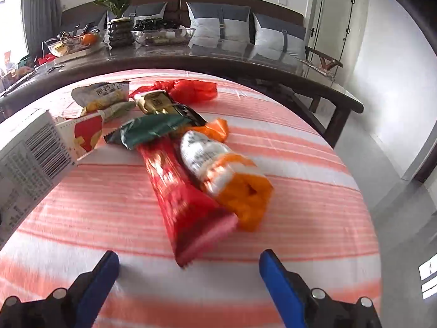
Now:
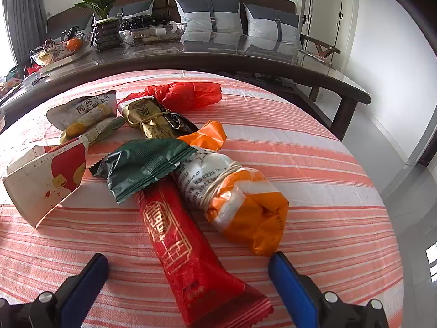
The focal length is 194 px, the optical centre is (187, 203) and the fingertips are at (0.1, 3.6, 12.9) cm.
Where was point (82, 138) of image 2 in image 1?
[100, 112]
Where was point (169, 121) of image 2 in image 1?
[178, 110]
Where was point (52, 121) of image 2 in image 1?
[75, 98]
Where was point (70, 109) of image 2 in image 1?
[90, 91]
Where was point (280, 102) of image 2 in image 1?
[270, 102]
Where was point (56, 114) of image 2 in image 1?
[79, 93]
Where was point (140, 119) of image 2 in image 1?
[154, 108]
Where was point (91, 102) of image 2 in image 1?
[109, 87]
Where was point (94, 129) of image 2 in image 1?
[110, 108]
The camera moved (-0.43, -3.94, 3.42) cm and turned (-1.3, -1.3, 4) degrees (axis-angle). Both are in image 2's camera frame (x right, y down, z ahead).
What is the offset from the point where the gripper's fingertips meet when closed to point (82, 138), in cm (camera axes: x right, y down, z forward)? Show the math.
Same point in image 1: (100, 112)
Lens distortion: too large to triangulate
Depth by eye ≈ 14.1 cm
Right of the camera ≈ -9.0 cm
Down from the camera ≈ -5.6 cm
From the fingertips = (right, down, depth) - fingertips = (-9.0, -5.6, 14.1) - (0.1, 3.6, 12.9) = (-9.1, -9.2, 1.2) cm
Is that point where the fingertips would close? no
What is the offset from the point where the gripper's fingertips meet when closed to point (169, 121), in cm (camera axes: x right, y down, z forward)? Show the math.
Same point in image 1: (178, 110)
Lens distortion: too large to triangulate
Depth by eye ≈ 16.4 cm
Right of the camera ≈ -1.6 cm
Down from the camera ≈ -7.5 cm
From the fingertips = (right, down, depth) - fingertips = (-1.6, -7.5, 16.4) - (0.1, 3.6, 12.9) = (-1.7, -11.1, 3.5) cm
Is that point where the fingertips would close? no
